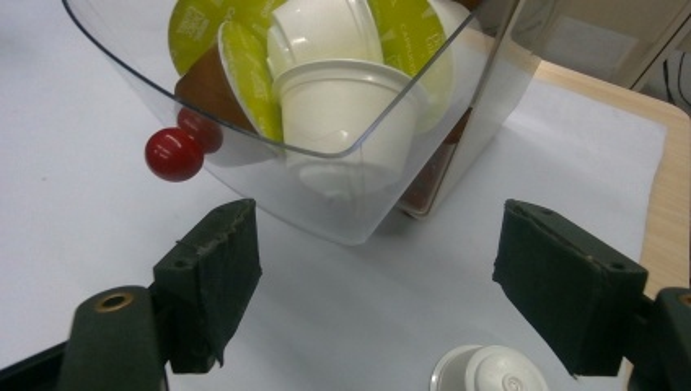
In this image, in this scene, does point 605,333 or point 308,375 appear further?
point 308,375

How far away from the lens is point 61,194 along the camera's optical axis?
9.16 inches

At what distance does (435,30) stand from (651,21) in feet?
5.014

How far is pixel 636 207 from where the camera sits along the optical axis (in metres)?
0.262

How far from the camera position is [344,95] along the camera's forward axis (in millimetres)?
107

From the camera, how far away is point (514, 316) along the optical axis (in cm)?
20.2

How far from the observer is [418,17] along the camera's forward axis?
12.0 cm

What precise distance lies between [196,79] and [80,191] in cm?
17.7

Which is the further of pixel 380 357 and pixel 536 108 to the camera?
pixel 536 108

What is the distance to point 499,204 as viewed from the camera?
9.98 inches

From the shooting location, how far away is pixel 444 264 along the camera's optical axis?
8.64 inches

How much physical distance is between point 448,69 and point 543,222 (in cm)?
6.0

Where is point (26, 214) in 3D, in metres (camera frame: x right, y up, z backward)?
(-0.200, -0.012, -0.221)

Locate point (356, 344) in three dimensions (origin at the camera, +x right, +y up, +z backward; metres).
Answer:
(0.006, -0.079, -0.186)

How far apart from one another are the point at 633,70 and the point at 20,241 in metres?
1.784

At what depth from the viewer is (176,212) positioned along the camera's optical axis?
9.05 inches

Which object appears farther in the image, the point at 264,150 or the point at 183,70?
the point at 183,70

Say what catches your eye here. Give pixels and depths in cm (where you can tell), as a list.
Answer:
- clear drawer (359, 220)
- white capsule (346, 114): 10.5 cm
